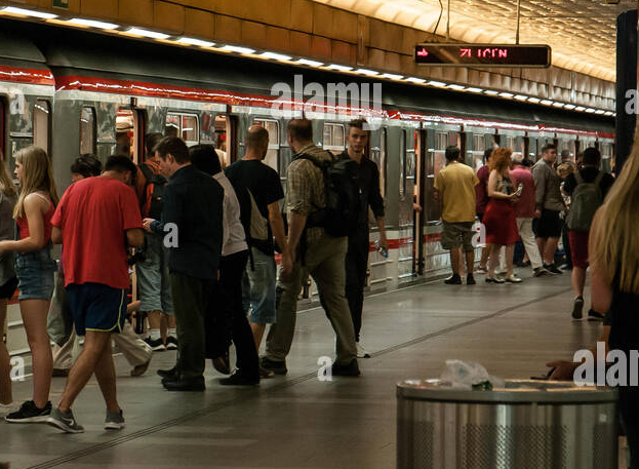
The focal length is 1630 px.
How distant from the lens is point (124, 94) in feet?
51.6

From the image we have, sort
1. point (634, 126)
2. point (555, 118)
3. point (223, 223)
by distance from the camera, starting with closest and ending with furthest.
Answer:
point (634, 126), point (223, 223), point (555, 118)

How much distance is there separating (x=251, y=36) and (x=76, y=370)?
8.88 meters

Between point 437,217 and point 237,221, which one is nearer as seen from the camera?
point 237,221

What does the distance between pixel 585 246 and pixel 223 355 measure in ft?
18.1

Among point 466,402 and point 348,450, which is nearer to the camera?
point 466,402

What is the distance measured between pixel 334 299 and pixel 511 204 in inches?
434

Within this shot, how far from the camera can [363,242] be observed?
13.2 meters

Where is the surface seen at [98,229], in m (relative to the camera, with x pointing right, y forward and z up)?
(-1.31, 9.75, 0.03)

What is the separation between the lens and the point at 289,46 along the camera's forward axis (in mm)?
19070

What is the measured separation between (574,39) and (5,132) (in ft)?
53.9

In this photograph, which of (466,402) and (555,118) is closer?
(466,402)

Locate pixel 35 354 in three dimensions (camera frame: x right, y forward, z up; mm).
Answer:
(-1689, 9768, -712)

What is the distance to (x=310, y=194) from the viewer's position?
11931 millimetres

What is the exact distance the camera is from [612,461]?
16.2ft

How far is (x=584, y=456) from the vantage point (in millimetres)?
4806

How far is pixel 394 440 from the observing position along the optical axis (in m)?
9.54

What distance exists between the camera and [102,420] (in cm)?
1017

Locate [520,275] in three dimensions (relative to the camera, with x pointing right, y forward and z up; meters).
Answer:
(2.98, 24.25, -0.61)

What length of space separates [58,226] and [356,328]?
156 inches

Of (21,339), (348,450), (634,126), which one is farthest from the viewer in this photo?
(21,339)

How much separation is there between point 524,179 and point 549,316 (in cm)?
640

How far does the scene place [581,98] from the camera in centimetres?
3662
